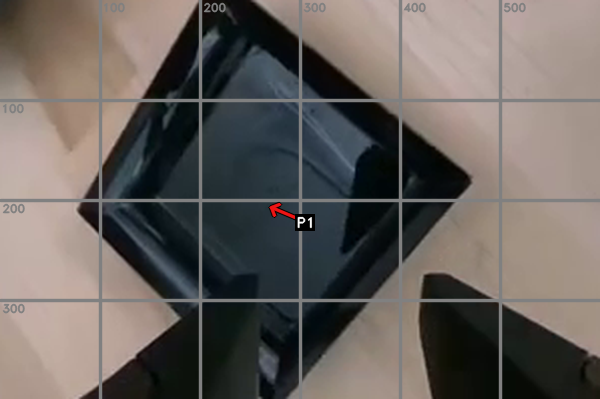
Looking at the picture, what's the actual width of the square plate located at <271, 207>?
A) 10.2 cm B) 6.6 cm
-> B
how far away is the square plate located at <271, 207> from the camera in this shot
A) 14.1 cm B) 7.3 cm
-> A
